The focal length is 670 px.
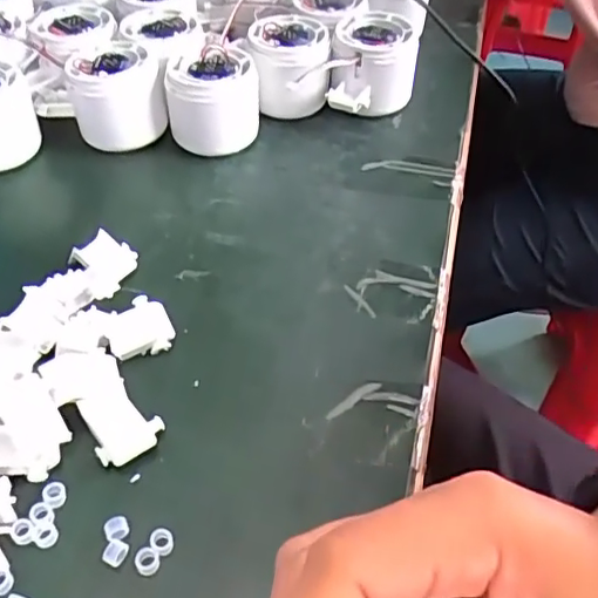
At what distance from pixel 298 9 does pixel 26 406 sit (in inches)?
13.05

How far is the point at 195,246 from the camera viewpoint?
0.370 metres

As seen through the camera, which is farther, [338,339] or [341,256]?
[341,256]

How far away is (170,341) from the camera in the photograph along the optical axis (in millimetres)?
323

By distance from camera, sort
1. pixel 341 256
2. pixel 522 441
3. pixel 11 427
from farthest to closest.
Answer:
pixel 522 441 → pixel 341 256 → pixel 11 427

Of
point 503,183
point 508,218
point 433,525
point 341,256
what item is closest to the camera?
point 433,525

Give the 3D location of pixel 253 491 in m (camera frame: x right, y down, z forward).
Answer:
(-0.019, 0.080, 0.277)

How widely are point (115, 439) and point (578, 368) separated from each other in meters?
0.725

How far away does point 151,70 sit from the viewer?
0.414 metres

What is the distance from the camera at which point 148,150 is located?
43.5cm

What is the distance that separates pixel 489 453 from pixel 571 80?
18.21 inches

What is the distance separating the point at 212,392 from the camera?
31.0 centimetres

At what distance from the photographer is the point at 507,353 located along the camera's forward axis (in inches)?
51.97

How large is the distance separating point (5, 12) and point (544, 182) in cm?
51.2

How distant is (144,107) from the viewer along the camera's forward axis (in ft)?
1.366

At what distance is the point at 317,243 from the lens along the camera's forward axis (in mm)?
381

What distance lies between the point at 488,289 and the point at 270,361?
49.6 cm

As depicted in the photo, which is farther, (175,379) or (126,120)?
(126,120)

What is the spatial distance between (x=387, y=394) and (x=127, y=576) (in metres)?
0.135

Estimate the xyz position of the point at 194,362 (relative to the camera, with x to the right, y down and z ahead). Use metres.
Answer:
(-0.050, 0.031, 0.320)

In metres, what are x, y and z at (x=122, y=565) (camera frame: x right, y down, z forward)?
(-0.067, 0.101, 0.252)

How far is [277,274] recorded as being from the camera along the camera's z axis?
1.183 ft

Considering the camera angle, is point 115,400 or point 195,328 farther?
point 195,328
